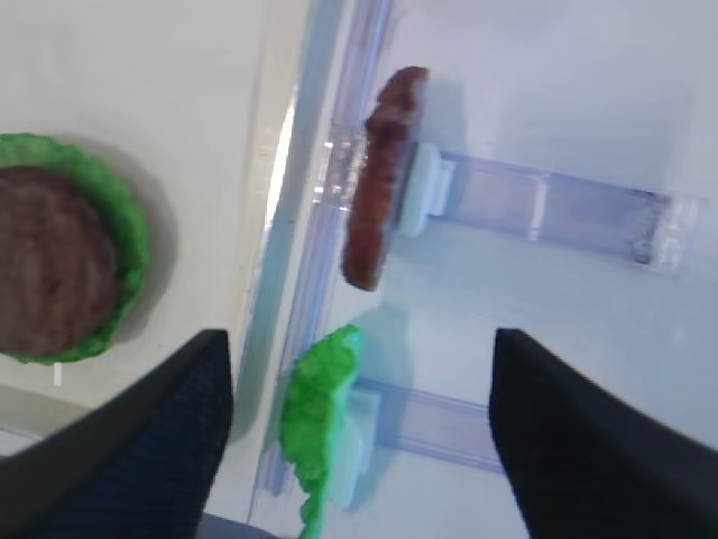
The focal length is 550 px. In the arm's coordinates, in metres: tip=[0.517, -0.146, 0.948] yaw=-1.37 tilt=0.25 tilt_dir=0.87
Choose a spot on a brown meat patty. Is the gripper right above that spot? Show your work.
Brown meat patty: at (58, 272)
Going straight down, the gripper lands at: (406, 243)
Gap right in the image ≈ -0.154 m
Gap up in the image ≈ -0.010 m
Image right, in the arm's axes = (cos(yaw), sin(yaw)) = (cos(-1.37), sin(-1.37)) = (0.199, -0.980)
Image up, in the arm's axes = (-sin(yaw), cos(yaw)) = (0.980, 0.199)
Move = gap right * image right + gap up * image up = -0.154 * (0.199, -0.980) + (-0.010) * (0.980, 0.199) = (-0.040, 0.149) m
Goal = tip + move = (0.517, -0.146) + (-0.040, 0.149) = (0.477, 0.003) m
Distance to move = sqrt((-0.040)^2 + 0.149^2) = 0.154 m
Lined up (within 0.02 m)? 0.154 >= 0.02, so no
